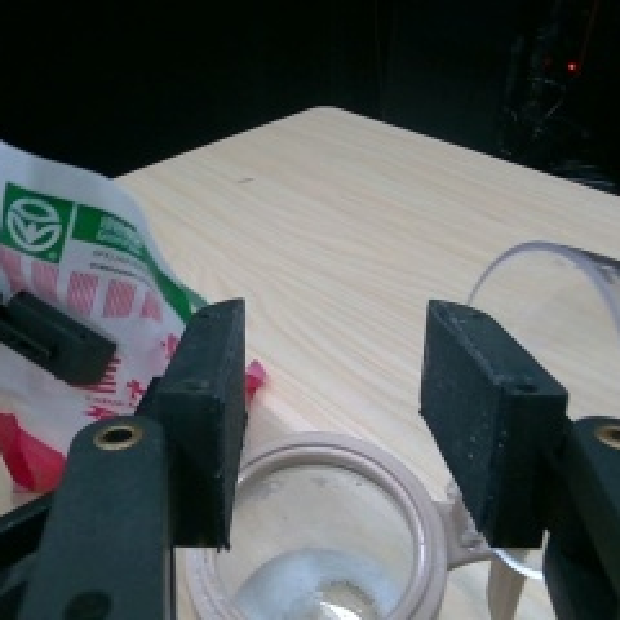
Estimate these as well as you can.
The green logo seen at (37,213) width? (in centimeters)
2 cm
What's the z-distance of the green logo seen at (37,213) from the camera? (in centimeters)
18 cm
